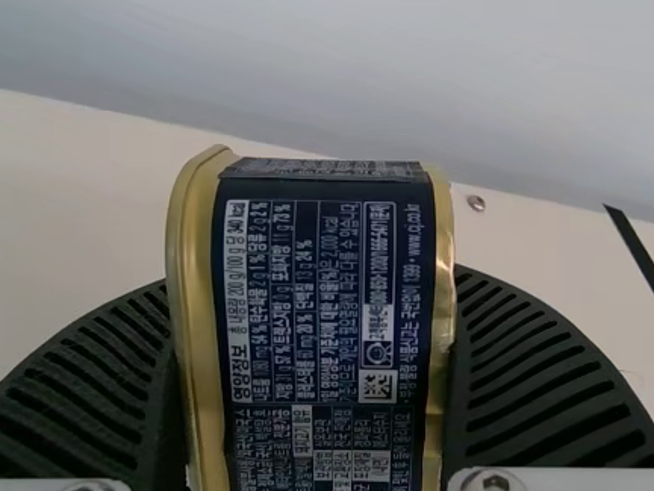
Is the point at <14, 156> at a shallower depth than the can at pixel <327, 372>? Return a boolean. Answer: False
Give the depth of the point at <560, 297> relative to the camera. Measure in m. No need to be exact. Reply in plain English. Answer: The point at <560, 297> appears at a camera distance of 0.37 metres.
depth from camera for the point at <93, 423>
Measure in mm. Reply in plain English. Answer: In this image, the depth of the point at <93, 423> is roughly 88 millimetres.
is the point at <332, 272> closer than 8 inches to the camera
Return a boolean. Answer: True
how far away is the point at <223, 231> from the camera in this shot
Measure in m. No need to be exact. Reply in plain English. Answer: In camera coordinates, the point at <223, 231> has a depth of 0.10 metres.
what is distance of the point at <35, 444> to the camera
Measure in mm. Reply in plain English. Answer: The distance from the camera to the point at <35, 444> is 84 millimetres.
